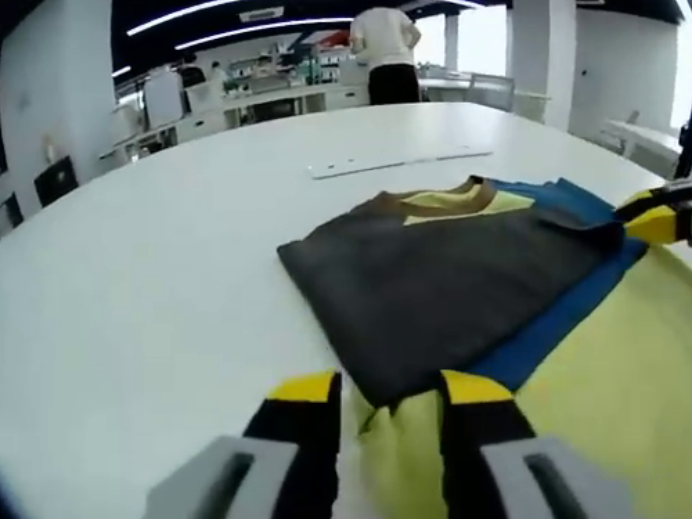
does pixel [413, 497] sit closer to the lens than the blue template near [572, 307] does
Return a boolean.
true

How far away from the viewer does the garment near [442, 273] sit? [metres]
The camera is 0.189 metres from the garment near [442, 273].

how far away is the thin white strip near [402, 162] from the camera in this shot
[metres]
Around 0.392 metres.

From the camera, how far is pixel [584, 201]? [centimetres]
24.4 centimetres or so.

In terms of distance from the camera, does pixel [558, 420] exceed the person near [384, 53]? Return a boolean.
false

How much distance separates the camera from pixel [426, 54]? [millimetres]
Depth: 5057 millimetres.

